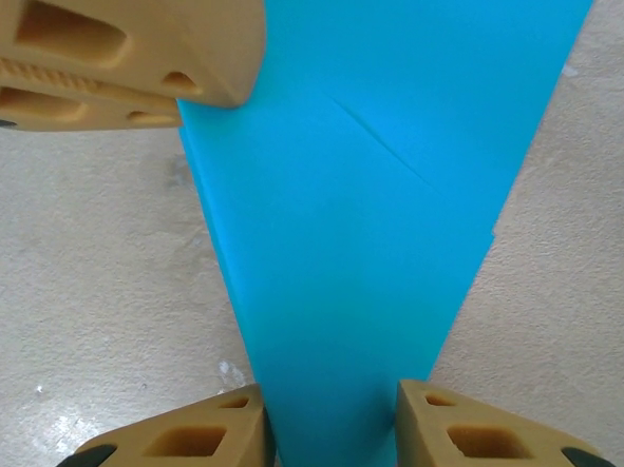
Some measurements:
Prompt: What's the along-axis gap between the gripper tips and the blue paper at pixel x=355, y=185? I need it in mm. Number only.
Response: 30

